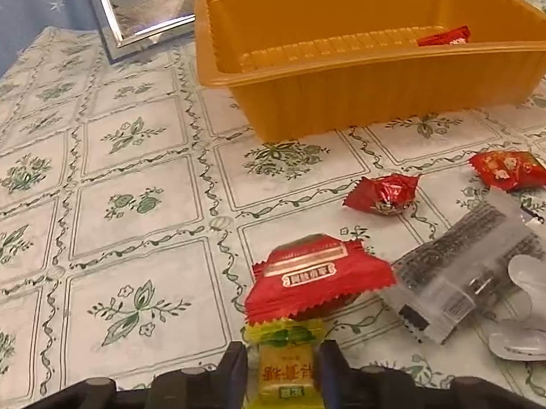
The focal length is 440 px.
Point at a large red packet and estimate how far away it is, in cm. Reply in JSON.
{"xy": [317, 270], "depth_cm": 14.3}
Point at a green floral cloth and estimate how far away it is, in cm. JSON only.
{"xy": [103, 207], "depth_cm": 26.2}
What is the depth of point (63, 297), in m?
0.213
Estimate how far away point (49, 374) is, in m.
0.179
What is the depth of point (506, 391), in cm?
8.5
